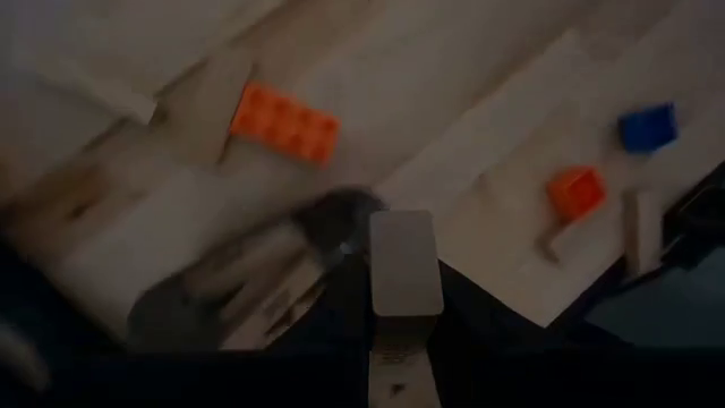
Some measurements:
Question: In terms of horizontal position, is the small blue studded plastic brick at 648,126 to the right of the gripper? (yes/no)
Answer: yes

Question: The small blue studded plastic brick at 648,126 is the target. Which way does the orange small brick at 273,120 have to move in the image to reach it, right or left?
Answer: right

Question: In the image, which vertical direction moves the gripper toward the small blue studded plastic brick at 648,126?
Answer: up

